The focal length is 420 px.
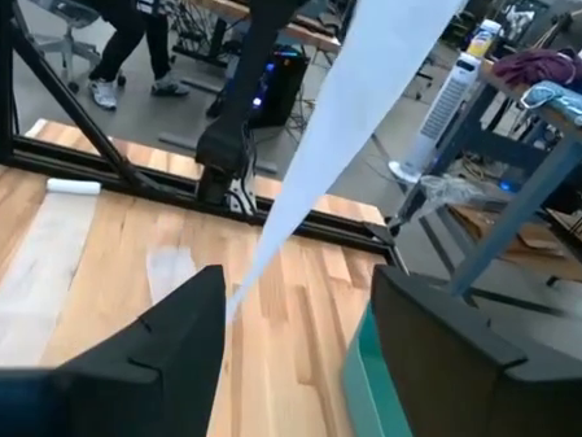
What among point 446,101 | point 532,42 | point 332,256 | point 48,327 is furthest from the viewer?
point 532,42

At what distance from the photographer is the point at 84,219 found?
2.055 feet

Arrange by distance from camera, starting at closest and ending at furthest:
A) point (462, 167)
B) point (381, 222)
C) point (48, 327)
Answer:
point (48, 327)
point (381, 222)
point (462, 167)

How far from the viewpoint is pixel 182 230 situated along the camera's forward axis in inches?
27.30

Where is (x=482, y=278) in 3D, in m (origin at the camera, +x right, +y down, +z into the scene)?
(1.024, 0.319, 2.321)

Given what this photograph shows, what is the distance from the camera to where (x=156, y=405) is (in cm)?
5.3

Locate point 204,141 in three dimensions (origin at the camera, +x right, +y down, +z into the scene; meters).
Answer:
(-0.144, -0.126, 0.682)

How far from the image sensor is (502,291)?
7.514 ft

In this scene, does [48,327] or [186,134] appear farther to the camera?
[186,134]

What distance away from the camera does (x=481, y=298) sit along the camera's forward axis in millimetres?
2165

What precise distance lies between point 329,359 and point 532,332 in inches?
74.91

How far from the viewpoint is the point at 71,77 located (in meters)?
2.46

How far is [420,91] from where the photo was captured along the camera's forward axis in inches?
185.33

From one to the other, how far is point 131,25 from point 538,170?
2.00 m

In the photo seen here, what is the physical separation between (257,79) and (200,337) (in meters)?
0.61

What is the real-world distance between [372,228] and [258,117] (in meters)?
2.07

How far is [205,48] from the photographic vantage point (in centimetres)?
315.3

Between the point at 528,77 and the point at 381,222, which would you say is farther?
the point at 528,77

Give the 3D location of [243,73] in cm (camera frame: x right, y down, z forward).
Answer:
(-7.4, -22.1, 63.3)

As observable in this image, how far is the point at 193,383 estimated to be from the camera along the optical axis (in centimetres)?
7.0

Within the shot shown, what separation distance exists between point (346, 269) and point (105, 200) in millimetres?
437

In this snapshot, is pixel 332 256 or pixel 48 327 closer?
pixel 48 327

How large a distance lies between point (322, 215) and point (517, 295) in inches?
74.48
